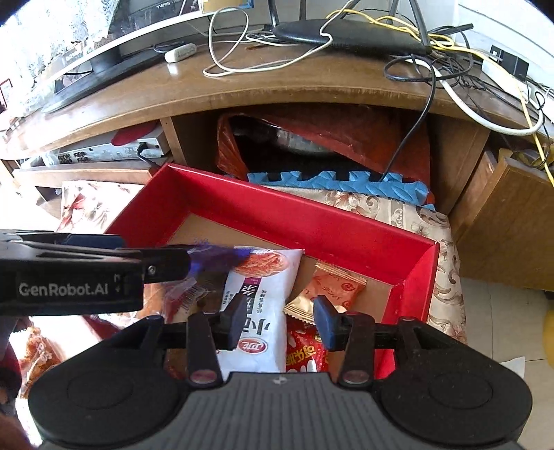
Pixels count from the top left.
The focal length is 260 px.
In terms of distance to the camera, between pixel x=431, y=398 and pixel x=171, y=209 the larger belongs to pixel x=171, y=209.
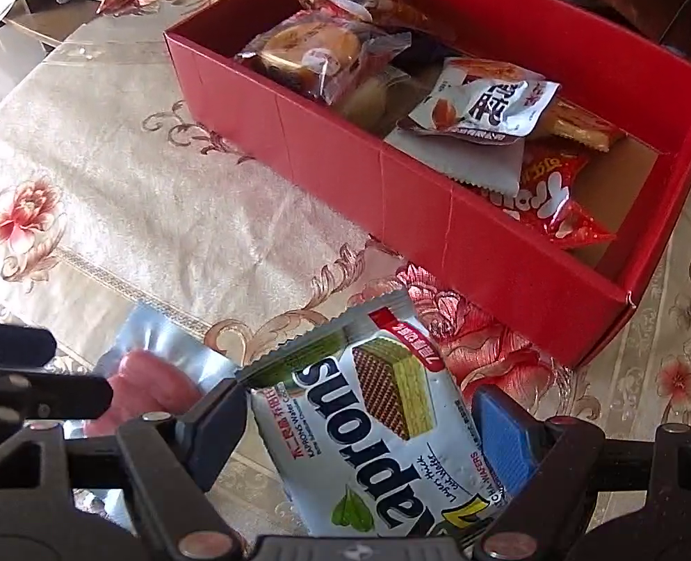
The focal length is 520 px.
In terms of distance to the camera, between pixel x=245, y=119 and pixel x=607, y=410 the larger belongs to pixel x=245, y=119.
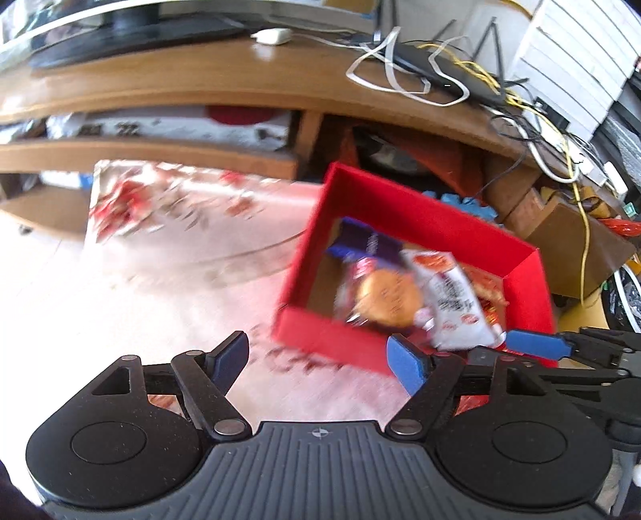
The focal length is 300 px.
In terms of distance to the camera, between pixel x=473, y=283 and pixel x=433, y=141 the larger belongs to pixel x=433, y=141.
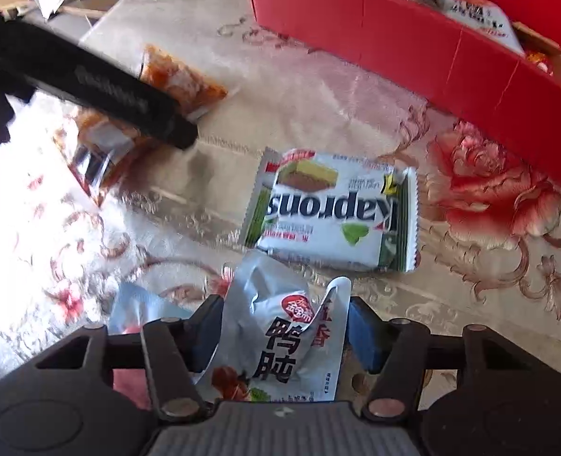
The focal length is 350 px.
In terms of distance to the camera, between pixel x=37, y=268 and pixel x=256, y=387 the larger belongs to pixel x=37, y=268.
